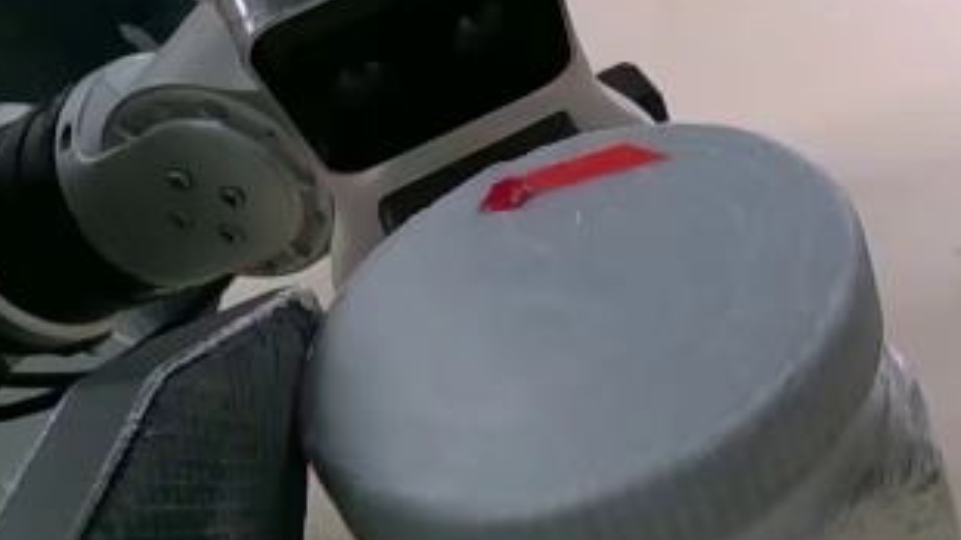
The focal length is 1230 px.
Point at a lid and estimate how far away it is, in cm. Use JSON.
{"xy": [568, 383], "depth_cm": 9.2}
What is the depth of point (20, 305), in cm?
31.6
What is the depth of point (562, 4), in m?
0.169
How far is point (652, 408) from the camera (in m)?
0.083
